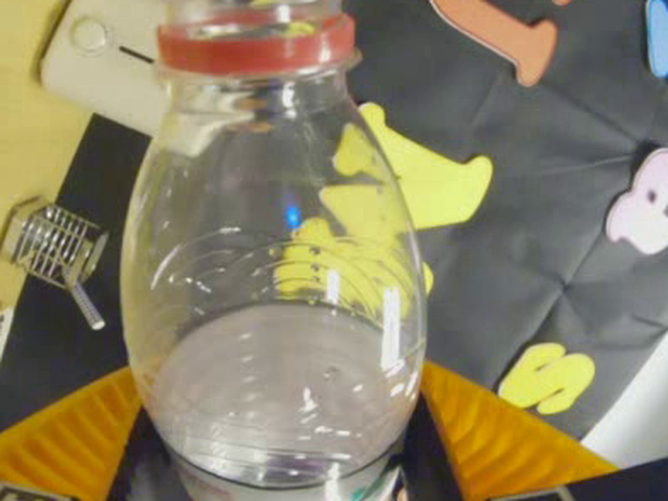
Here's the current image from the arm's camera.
1. Would you say the cream box at pixel column 106, row 50 or the spot at pixel column 232, row 224 is farther from the camera?
The cream box at pixel column 106, row 50 sits farther back.
2. How far does the camera sit from the spot at pixel column 263, row 137 (cm)?
The spot at pixel column 263, row 137 sits about 9 cm away.
3. What's the z-distance of the spot at pixel column 575, row 106 from the camera (cm)?
97 cm or so.
4. Farther one, the spot at pixel column 621, row 87 or the spot at pixel column 433, row 51?
Farther: the spot at pixel column 621, row 87
5. How far away does the spot at pixel column 491, row 145 sit from the point where this was shot (cm)?
It's about 95 cm away.
